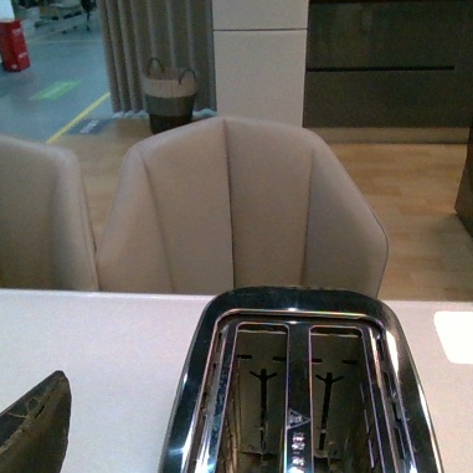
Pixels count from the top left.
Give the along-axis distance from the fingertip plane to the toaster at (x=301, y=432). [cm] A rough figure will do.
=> 13 centimeters
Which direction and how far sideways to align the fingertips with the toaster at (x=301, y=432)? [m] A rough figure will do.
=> 0.03 meters to the right
